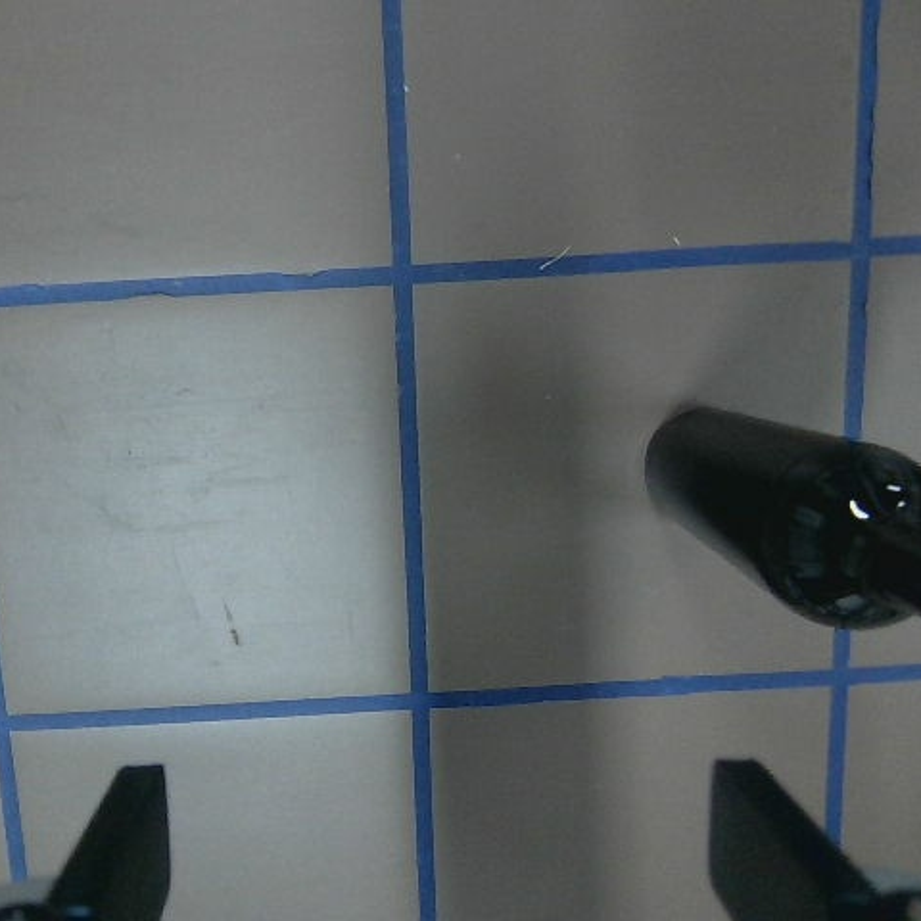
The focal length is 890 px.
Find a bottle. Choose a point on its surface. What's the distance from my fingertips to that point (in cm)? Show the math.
Where the fingertips would meet: pixel (432, 782), depth ≈ 16.0 cm
Bottle: pixel (843, 526), depth ≈ 32.0 cm
Ahead = object depth − fingertip depth = 32.0 − 16.0 = 16.0 cm
Right of the fingertips ≈ 16.0 cm
Down from the fingertips ≈ -3.4 cm
Distance = √(ahead² + right² + down²) = √(16.0² + 16.0² + (-3.4)²) = 22.9 cm
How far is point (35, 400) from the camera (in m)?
0.476
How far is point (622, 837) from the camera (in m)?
0.524
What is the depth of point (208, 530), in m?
0.489
